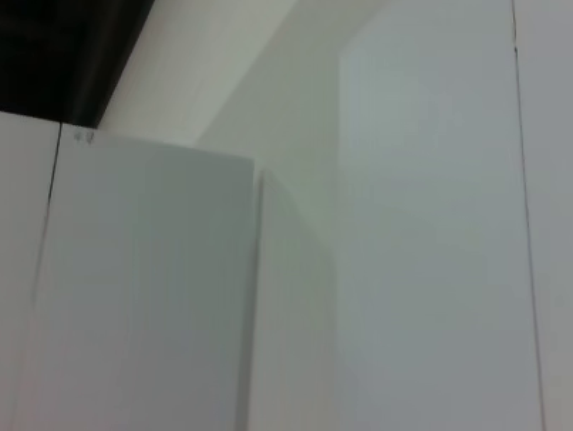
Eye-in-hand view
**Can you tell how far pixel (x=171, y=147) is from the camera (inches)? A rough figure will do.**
67 inches.

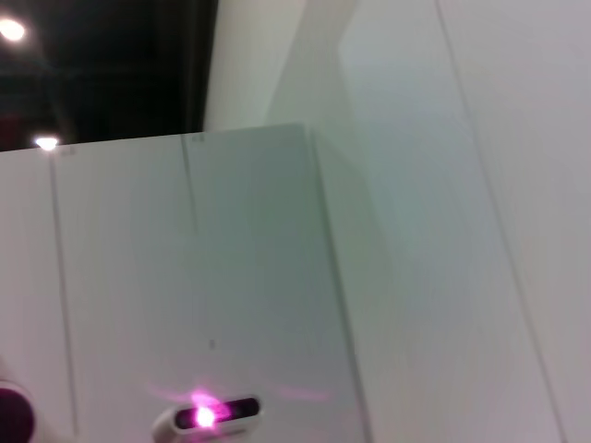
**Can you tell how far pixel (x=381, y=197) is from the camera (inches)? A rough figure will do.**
45 inches.

